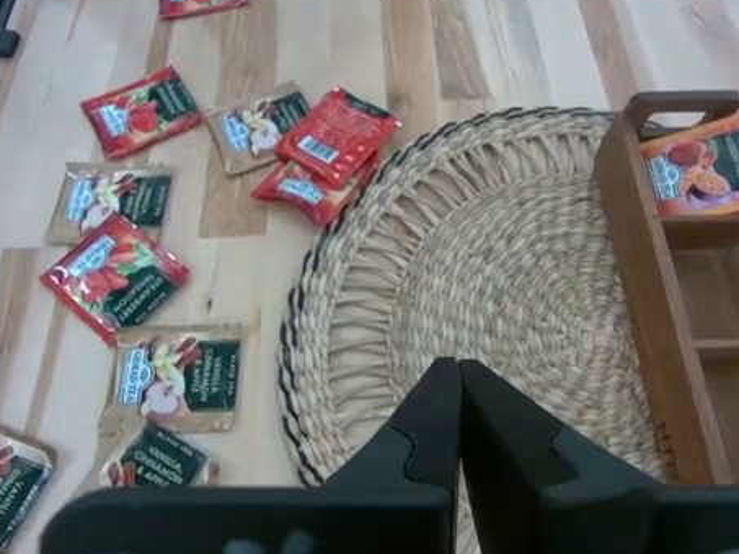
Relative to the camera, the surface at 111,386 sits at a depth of 32.2 centimeters.
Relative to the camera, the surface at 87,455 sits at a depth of 30.6 centimeters.
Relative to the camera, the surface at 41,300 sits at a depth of 35.1 centimeters.
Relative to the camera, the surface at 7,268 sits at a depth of 36.4 centimeters.
